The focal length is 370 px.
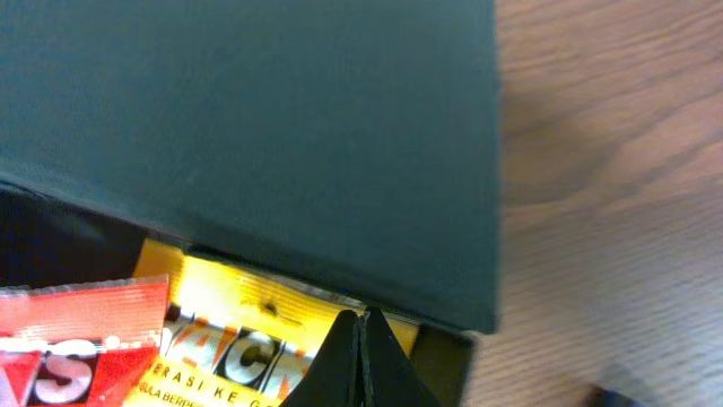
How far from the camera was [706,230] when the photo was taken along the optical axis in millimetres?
196

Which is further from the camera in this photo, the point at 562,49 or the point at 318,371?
the point at 562,49

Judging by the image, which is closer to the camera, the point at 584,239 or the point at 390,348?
the point at 390,348

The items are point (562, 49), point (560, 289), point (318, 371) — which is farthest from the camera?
point (562, 49)

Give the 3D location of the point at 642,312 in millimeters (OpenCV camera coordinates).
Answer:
(144, 56, 184)

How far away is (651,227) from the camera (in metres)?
0.192

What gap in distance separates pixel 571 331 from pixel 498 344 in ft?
0.126

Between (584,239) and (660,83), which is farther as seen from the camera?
(660,83)

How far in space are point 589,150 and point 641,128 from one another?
36 millimetres

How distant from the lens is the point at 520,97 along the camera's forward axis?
0.193 m

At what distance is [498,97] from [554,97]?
1.27 inches

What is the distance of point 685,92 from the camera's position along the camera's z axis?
0.208 m

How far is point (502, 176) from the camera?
7.31 inches

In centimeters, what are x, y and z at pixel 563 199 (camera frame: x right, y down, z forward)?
(10.6, -0.1, 18.8)

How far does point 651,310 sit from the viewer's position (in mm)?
185

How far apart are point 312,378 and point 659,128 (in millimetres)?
235

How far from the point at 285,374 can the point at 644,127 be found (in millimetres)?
225

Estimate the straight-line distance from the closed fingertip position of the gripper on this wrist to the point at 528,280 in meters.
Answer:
0.119

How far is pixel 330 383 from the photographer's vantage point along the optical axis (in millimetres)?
60

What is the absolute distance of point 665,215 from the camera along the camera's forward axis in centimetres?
19.5

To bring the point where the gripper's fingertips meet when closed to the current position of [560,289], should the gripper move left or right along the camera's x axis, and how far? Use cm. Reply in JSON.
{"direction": "right", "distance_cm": 10.1}

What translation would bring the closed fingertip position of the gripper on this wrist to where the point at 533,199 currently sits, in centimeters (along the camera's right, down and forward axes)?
(8.9, -3.6, 9.1)

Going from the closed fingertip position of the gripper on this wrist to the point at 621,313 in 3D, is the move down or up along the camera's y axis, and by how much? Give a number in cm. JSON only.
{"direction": "down", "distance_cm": 2.1}

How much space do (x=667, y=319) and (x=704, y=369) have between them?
0.097 ft

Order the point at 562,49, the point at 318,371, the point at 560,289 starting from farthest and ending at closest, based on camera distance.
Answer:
the point at 562,49
the point at 560,289
the point at 318,371

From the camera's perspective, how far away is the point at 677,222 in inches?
7.67

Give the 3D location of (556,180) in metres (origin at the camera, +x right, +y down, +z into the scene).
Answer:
(0.103, -0.011, 0.189)
